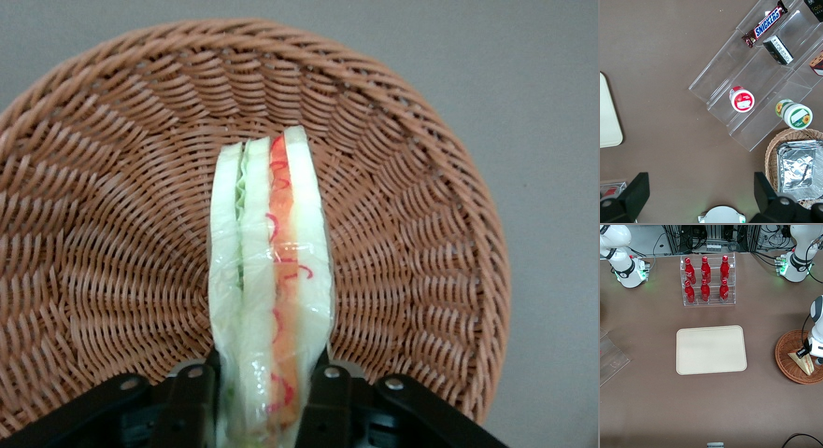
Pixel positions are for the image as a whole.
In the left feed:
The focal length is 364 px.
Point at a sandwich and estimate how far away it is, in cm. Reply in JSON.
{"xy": [270, 252], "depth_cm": 14.2}
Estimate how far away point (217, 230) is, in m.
0.149
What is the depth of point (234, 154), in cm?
16.5
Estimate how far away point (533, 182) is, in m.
0.248
